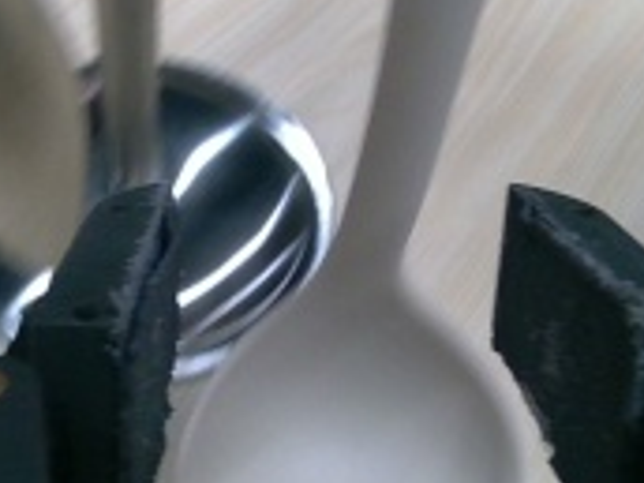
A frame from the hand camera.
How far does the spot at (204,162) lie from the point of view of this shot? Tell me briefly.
The distance between the lens and the spot at (204,162) is 31.2 cm.
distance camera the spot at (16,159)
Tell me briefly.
The distance between the lens and the spot at (16,159) is 17.4 cm.
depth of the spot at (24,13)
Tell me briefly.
The estimated depth of the spot at (24,13) from the camera is 15.3 cm.
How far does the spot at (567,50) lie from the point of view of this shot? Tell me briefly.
The range from the camera to the spot at (567,50) is 39.6 cm.
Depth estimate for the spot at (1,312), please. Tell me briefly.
The spot at (1,312) has a depth from the camera of 26.6 cm.
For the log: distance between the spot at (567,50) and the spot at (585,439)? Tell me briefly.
A string stretched from the spot at (567,50) to the spot at (585,439) would measure 34.4 cm.
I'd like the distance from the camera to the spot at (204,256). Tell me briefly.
The spot at (204,256) lies at roughly 29.0 cm from the camera.
